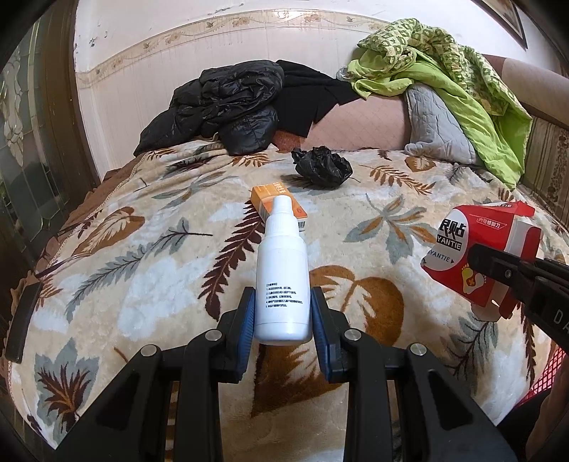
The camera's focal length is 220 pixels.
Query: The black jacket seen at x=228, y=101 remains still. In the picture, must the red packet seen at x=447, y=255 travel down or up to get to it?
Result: up
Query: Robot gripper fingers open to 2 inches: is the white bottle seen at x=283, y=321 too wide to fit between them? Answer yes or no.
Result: No.
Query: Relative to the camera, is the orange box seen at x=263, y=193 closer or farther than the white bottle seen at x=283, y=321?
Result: farther
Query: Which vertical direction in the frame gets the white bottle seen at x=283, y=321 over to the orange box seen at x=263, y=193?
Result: up
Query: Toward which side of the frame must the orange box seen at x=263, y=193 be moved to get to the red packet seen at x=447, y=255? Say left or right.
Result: right
